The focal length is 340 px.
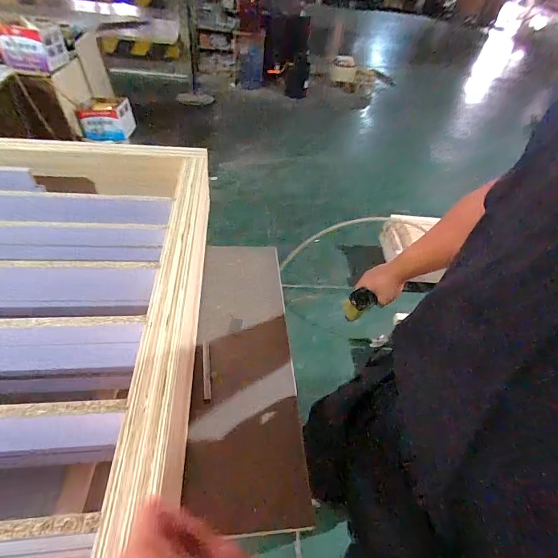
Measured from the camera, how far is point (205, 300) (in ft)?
2.427

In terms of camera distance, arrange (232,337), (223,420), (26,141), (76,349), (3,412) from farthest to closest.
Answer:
(26,141), (232,337), (223,420), (76,349), (3,412)

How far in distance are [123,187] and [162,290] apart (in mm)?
501

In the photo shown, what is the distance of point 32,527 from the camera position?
30.6 centimetres

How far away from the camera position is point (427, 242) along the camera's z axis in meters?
0.660

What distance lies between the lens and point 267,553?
449 millimetres

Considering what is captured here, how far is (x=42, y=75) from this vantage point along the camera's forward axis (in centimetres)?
200.1

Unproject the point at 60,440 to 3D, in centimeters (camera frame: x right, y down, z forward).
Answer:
(-28.0, 20.7, 43.7)

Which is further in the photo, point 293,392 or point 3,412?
point 293,392

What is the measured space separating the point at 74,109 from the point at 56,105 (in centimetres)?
11.1

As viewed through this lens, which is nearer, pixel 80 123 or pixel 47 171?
pixel 47 171

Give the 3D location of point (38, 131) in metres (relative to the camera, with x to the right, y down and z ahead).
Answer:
(-1.421, -0.872, 2.016)

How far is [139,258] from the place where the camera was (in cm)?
65.7

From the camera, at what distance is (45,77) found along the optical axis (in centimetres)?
202.8

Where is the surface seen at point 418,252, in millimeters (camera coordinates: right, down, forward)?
(278, -53, 682)

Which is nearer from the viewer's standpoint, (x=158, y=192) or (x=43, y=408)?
(x=43, y=408)

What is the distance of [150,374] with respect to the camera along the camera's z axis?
1.387 ft

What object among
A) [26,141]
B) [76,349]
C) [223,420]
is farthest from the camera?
[26,141]

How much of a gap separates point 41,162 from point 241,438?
77.3 cm

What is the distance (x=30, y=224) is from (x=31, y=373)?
255 mm

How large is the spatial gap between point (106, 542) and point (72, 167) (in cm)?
79.7

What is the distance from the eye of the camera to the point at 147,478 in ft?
1.126

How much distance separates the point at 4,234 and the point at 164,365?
419 mm
